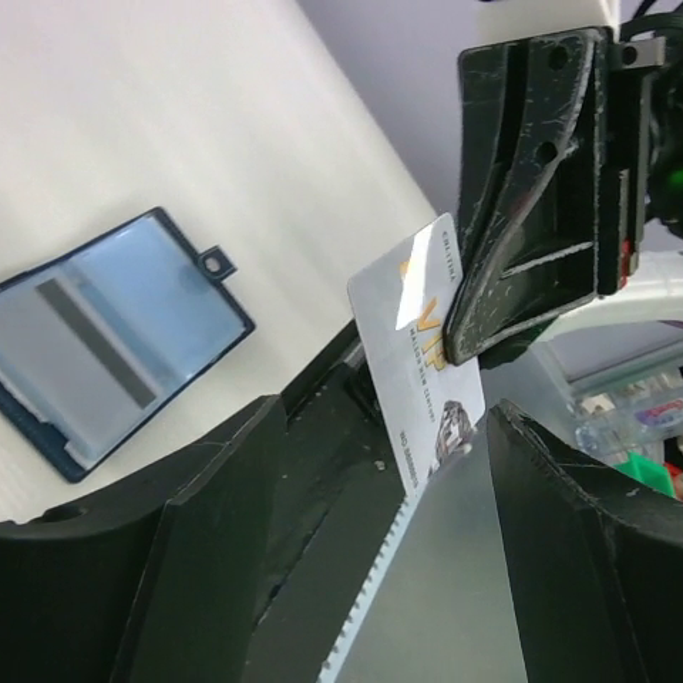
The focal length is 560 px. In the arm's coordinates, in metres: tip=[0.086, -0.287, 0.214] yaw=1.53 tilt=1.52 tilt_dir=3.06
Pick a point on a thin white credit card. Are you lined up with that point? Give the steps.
Thin white credit card: pixel (430, 399)
Going straight down, the gripper lands at: (80, 555)
Error right in the picture ≈ 0.035 m
Error up in the picture ≈ 0.023 m
Picture right, in the arm's axes = (cos(yaw), sin(yaw)) = (cos(1.53), sin(1.53)) = (0.041, 0.999)
Picture up, in the arm's axes = (-sin(yaw), cos(yaw)) = (-0.999, 0.041)
Move = error right × picture right + error up × picture up = 0.035 × (0.041, 0.999) + 0.023 × (-0.999, 0.041) = (-0.022, 0.036) m
Goal = tip + move = (0.086, -0.287) + (-0.022, 0.036) = (0.064, -0.251) m
Length of the move = √((-0.022)² + 0.036²) = 0.042 m
Lined up (within 0.02 m)? 0.042 ≥ 0.02, so no
